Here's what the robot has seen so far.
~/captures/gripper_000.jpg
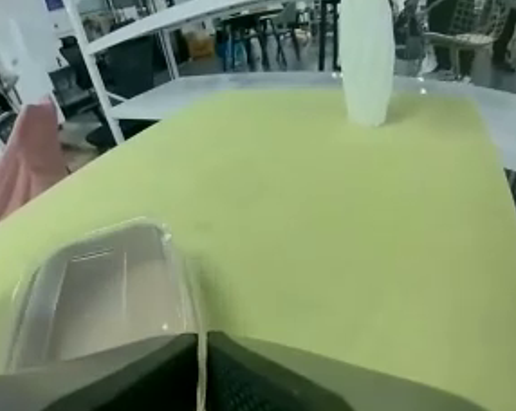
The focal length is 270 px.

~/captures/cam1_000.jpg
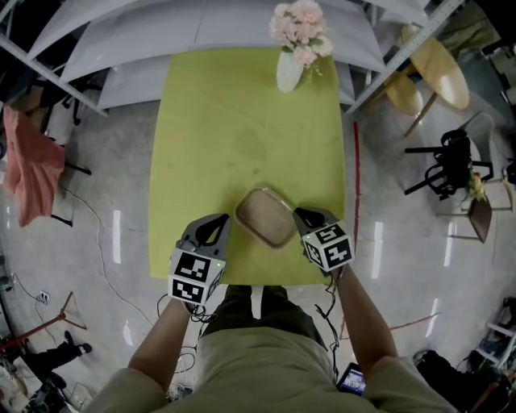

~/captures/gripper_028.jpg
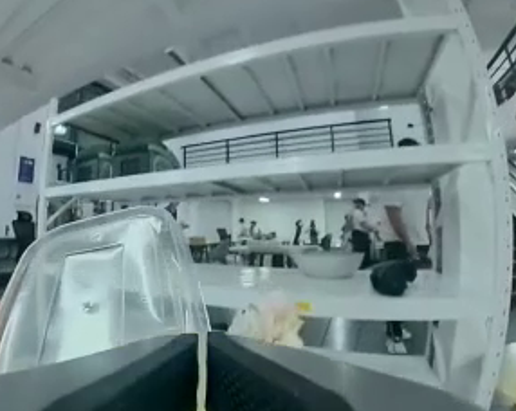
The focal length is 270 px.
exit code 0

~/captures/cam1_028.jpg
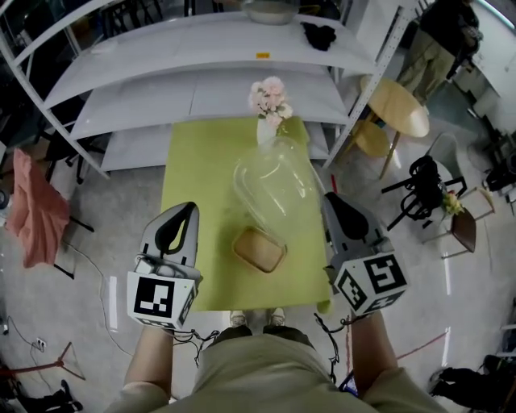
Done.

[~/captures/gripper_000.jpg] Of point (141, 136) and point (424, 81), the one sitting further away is point (424, 81).
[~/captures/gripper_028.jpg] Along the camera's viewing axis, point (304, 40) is eighty-seven centimetres out.
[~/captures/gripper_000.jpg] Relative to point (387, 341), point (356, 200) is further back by eleven centimetres.
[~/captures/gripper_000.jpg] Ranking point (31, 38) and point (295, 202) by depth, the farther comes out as point (31, 38).
